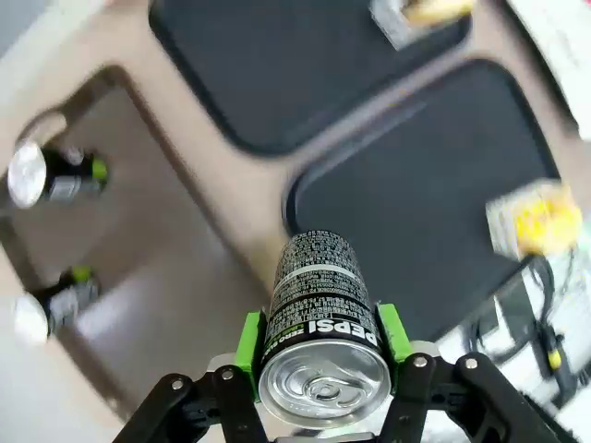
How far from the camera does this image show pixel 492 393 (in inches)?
3.27

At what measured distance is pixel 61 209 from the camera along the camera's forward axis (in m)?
0.343

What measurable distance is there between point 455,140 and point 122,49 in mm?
411

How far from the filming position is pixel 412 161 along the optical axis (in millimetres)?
355

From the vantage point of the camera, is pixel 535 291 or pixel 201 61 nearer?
pixel 201 61

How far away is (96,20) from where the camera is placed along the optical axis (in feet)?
1.033

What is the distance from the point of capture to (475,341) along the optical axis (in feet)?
1.773

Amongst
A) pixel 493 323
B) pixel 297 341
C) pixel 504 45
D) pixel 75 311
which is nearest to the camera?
pixel 297 341

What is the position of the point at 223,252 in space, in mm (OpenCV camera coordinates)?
(-78, 28, 358)

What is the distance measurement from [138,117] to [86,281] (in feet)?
0.643

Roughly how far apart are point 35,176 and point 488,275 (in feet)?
1.656

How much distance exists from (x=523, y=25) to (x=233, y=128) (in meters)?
0.423

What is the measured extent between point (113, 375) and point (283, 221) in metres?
0.315

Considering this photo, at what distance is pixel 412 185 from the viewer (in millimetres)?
359

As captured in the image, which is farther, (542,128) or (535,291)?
(535,291)

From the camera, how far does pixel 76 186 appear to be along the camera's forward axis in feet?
0.908

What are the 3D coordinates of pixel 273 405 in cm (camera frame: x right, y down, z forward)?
(-0.8, 6.8, 11.5)

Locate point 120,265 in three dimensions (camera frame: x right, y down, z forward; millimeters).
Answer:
(-206, 46, 356)

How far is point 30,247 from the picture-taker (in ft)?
1.145

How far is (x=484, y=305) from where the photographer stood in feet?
1.254

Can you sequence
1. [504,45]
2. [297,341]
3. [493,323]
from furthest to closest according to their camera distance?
1. [493,323]
2. [504,45]
3. [297,341]

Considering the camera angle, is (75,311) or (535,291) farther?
(535,291)

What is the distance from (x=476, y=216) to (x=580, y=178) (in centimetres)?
20.6
